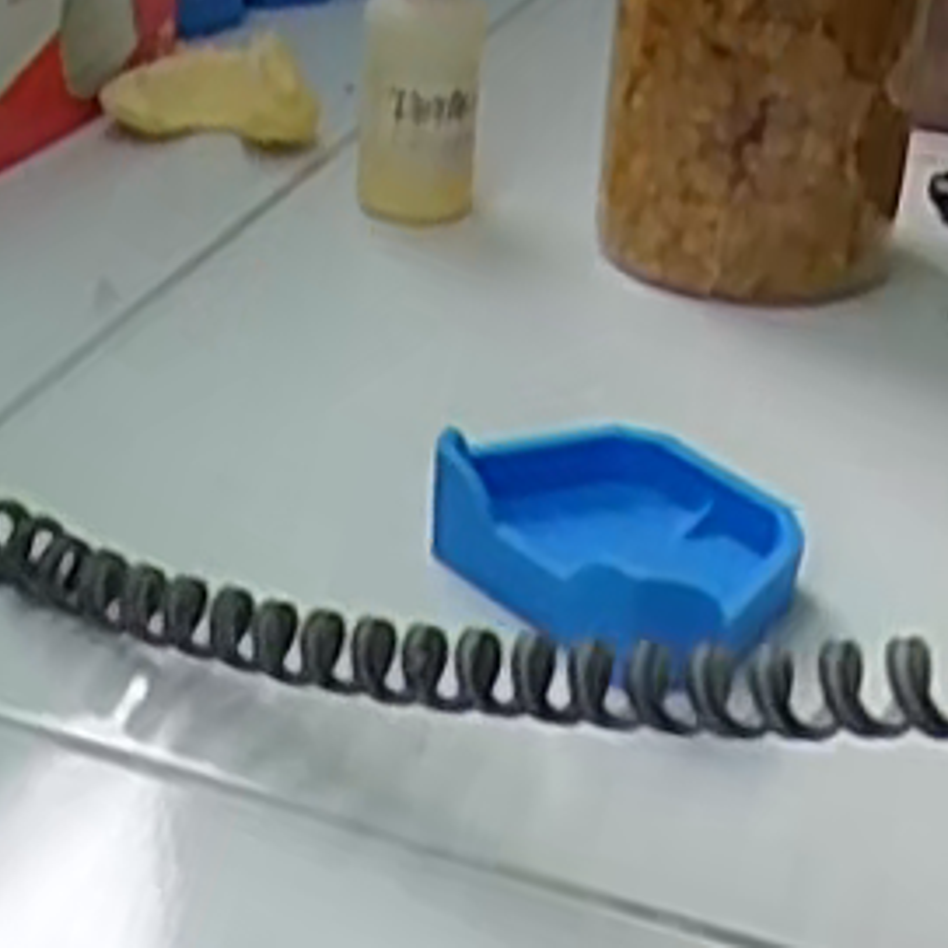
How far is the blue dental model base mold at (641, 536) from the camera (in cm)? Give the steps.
Opposite edges: (432, 529), (804, 543)
Physical size ≈ 8.0 cm
Apparent size = √((804 - 432)² + (543 - 529)²) = 372 px
Focal length ≈ 1950 px
Depth = focal length × physical size / apparent size = 1950 × 8.0 / 372 = 41.9 cm
